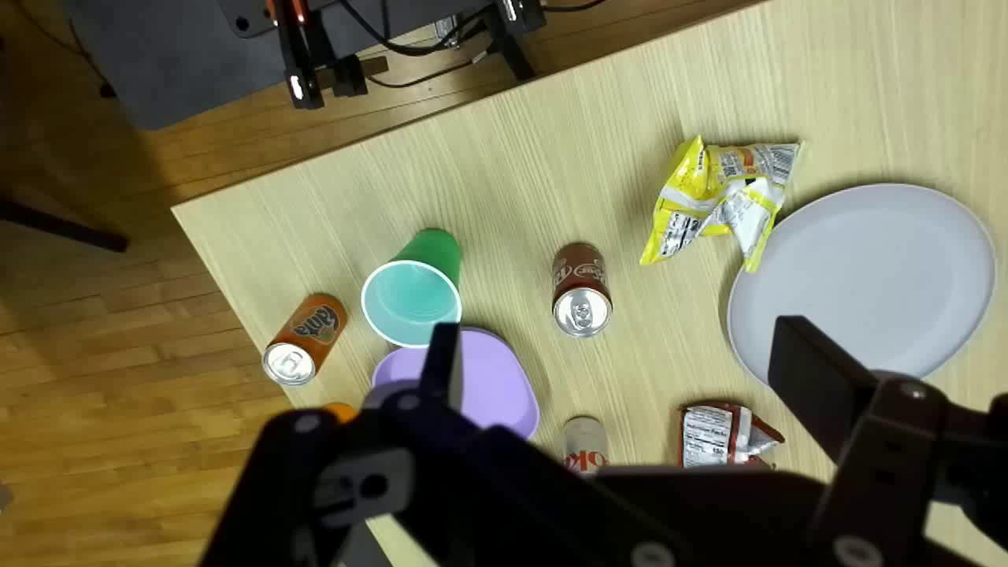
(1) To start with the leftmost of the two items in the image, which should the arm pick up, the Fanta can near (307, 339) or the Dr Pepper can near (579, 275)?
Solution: the Fanta can
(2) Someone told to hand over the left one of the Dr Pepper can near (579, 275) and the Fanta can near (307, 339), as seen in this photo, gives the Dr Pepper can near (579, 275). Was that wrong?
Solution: yes
